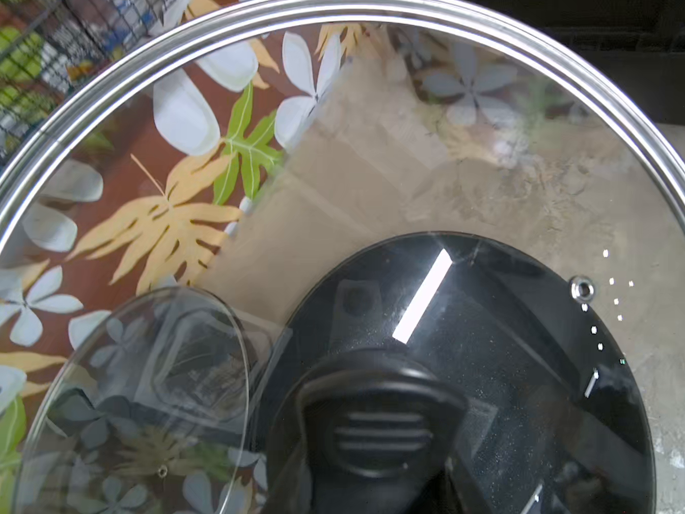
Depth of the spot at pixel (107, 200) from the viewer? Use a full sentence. The distance between the lens and the spot at pixel (107, 200) is 0.472 metres.
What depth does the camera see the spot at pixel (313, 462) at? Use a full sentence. The spot at pixel (313, 462) lies at roughly 0.076 metres from the camera.
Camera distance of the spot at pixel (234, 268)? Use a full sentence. The range from the camera to the spot at pixel (234, 268) is 0.550 metres.
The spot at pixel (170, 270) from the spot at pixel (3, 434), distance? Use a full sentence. The distance separating the spot at pixel (170, 270) and the spot at pixel (3, 434) is roughly 0.260 metres.
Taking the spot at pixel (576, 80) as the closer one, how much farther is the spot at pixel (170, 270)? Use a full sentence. The spot at pixel (170, 270) is more remote from the camera than the spot at pixel (576, 80) by 0.430 metres.
